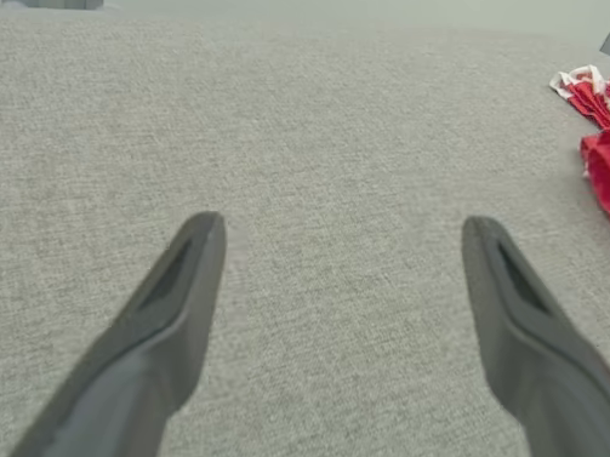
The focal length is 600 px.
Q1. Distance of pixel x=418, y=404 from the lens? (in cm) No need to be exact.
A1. 18 centimeters

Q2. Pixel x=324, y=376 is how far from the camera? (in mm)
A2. 175 millimeters

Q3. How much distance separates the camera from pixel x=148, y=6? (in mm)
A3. 635 millimeters

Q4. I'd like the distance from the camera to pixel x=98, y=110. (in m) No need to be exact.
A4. 0.24 meters

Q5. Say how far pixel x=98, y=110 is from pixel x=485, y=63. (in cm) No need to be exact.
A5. 28 centimeters

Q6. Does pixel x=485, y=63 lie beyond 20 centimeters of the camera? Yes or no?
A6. Yes

